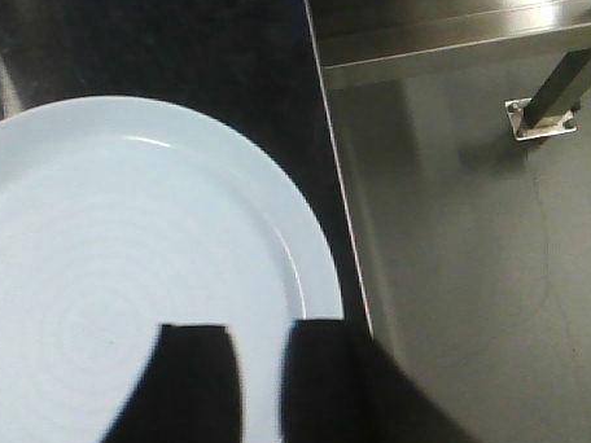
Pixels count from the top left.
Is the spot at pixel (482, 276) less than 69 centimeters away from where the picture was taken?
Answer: no
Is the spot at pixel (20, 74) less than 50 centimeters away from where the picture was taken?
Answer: yes
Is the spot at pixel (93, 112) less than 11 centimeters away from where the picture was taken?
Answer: no
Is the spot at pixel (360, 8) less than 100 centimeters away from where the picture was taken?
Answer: yes
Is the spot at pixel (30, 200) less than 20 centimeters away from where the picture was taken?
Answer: no
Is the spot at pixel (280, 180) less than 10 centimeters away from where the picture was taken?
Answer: no
